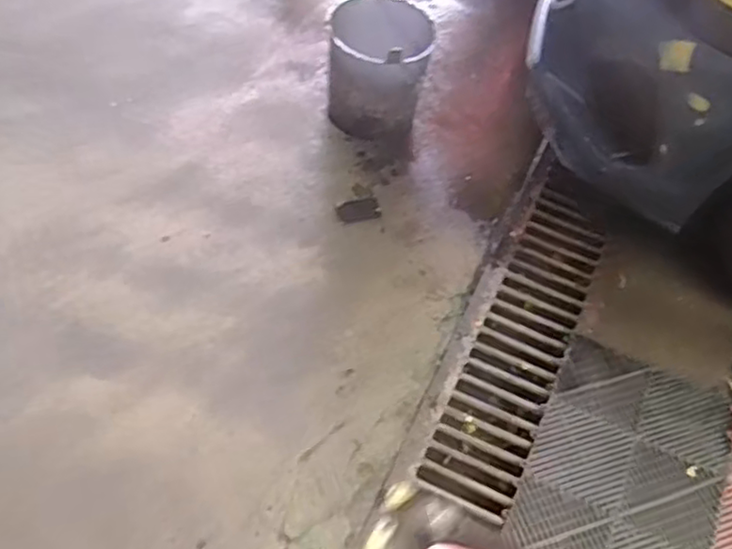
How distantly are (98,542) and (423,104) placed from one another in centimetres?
154.1

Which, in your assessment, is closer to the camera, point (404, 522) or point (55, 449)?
point (404, 522)

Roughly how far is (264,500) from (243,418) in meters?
0.178

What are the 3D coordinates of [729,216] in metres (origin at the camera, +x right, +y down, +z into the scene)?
(0.837, -0.133, 1.585)

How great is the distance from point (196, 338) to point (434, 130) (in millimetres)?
1015

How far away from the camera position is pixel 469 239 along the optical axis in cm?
187.1

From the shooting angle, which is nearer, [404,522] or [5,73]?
[404,522]

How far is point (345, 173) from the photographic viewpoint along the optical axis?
1.911m

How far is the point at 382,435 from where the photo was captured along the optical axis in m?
1.504

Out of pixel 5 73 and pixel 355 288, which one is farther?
pixel 5 73

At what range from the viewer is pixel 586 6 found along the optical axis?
1.717m

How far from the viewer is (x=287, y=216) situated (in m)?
1.860

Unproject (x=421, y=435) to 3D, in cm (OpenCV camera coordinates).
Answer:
(12.3, 35.4, 150.8)

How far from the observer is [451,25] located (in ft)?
8.400

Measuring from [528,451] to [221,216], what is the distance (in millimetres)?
967

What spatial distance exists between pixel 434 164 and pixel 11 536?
4.520ft

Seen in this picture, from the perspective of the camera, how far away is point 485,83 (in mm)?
2375

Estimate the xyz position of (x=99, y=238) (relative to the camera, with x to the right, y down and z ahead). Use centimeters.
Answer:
(-67.8, -9.2, 174.8)

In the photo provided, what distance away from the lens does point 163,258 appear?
67.80 inches

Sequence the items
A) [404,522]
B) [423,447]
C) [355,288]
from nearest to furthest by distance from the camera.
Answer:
[404,522] → [423,447] → [355,288]

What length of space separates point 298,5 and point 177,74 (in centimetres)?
57.5

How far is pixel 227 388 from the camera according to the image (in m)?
1.492

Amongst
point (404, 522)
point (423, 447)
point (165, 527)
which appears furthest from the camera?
point (423, 447)
